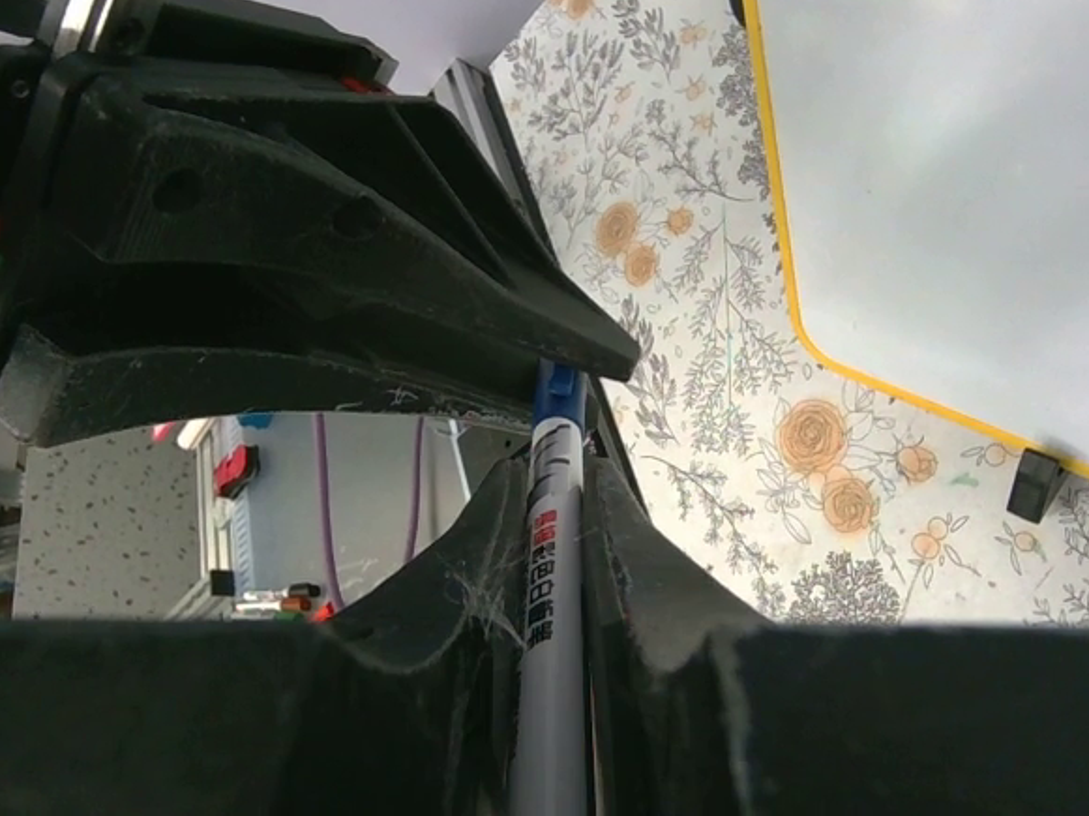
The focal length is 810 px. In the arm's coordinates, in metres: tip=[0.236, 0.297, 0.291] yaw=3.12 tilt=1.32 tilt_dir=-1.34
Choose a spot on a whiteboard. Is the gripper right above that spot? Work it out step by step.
Whiteboard: at (1056, 83)
Spot straight below the gripper: (1038, 579)
Gap right in the picture: about 0.070 m
Gap up in the picture: about 0.130 m
Picture right, in the arm's axes = (cos(yaw), sin(yaw)) = (cos(3.12), sin(3.12)) = (-1.000, 0.022)
Picture up, in the arm's axes = (-sin(yaw), cos(yaw)) = (-0.022, -1.000)
Move = gap right * picture right + gap up * picture up = 0.070 * (-1.000, 0.022) + 0.130 * (-0.022, -1.000) = (-0.073, -0.128) m
Goal = tip + move = (0.236, 0.297) + (-0.073, -0.128) = (0.163, 0.169) m
Distance to move = sqrt((-0.073)^2 + (-0.128)^2) = 0.147 m
Lined up (within 0.02 m)? 0.147 >= 0.02, so no
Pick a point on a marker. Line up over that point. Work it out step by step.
Marker: at (559, 768)
Spot straight below the gripper: (1038, 579)
Gap right in the picture: about 0.036 m, after correcting for the viewing angle (in raw pixels, the point is left of the landing spot)
Gap up in the picture: about -0.043 m
Picture right, in the arm's axes = (cos(yaw), sin(yaw)) = (cos(3.12), sin(3.12)) = (-1.000, 0.022)
Picture up, in the arm's axes = (-sin(yaw), cos(yaw)) = (-0.022, -1.000)
Move = gap right * picture right + gap up * picture up = 0.036 * (-1.000, 0.022) + (-0.043) * (-0.022, -1.000) = (-0.035, 0.044) m
Goal = tip + move = (0.236, 0.297) + (-0.035, 0.044) = (0.201, 0.341) m
Distance to move = sqrt((-0.035)^2 + 0.044^2) = 0.056 m
Lined up already (within 0.02 m)? 0.056 >= 0.02, so no
